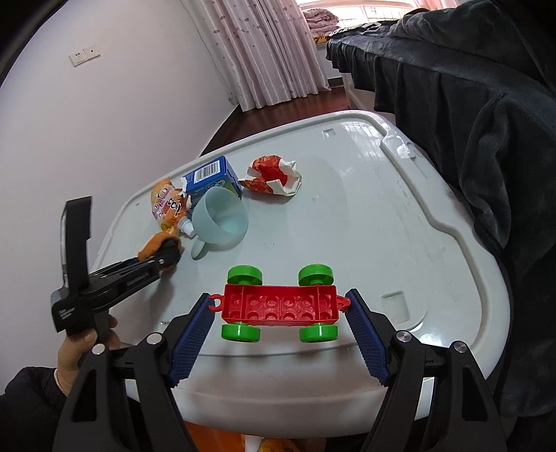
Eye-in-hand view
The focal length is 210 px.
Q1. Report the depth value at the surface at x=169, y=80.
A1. 86.7 cm.

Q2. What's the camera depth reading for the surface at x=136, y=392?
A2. 15.3 cm.

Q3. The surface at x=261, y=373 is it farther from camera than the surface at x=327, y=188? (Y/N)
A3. N.

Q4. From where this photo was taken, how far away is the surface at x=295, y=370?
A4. 13.6 cm.

